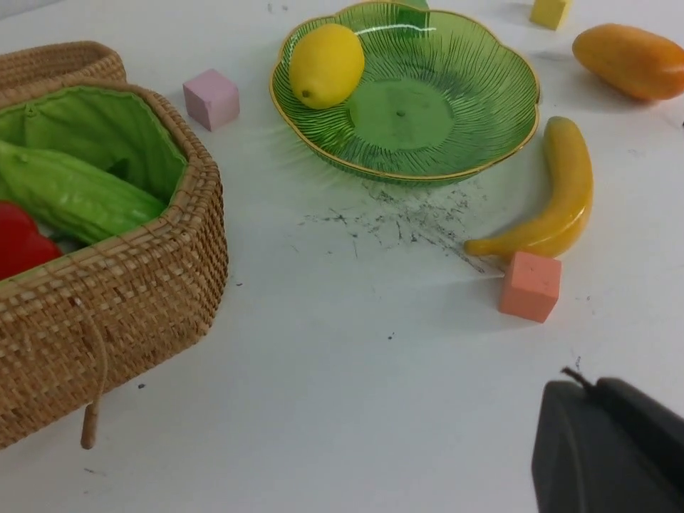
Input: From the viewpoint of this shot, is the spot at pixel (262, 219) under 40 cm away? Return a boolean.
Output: false
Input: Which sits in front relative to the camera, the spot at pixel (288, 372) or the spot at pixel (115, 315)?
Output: the spot at pixel (115, 315)
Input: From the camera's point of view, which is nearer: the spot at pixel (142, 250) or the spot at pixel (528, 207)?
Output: the spot at pixel (142, 250)
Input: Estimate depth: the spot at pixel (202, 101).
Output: around 56.9 cm
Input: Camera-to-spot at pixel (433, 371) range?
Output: around 45.1 cm
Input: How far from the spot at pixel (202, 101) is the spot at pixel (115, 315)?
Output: around 26.4 cm
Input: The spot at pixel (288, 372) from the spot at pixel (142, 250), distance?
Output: around 14.0 cm
